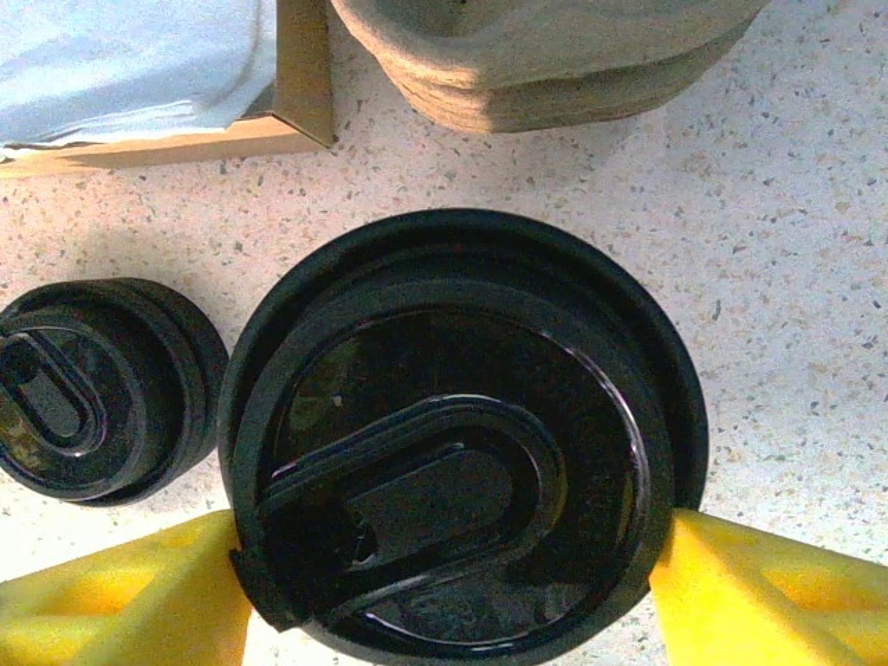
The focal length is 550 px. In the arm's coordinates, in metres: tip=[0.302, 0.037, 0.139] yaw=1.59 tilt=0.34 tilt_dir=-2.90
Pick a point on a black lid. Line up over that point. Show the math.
Black lid: at (113, 364)
Going straight down, the gripper lands at: (454, 540)
Error right in the picture ≈ -0.126 m
Error up in the picture ≈ 0.015 m
Picture right, in the arm's axes = (cos(yaw), sin(yaw)) = (cos(1.59), sin(1.59)) = (-0.019, 1.000)
Picture up, in the arm's axes = (-sin(yaw), cos(yaw)) = (-1.000, -0.019)
Move = error right × picture right + error up × picture up = -0.126 × (-0.019, 1.000) + 0.015 × (-1.000, -0.019) = (-0.013, -0.126) m
New position = tip + move = (0.302, 0.037) + (-0.013, -0.126) = (0.289, -0.089) m
Length of the move = √((-0.013)² + (-0.126)²) = 0.127 m
Lined up to begin with (within 0.02 m)? 0.127 ≥ 0.02, so no
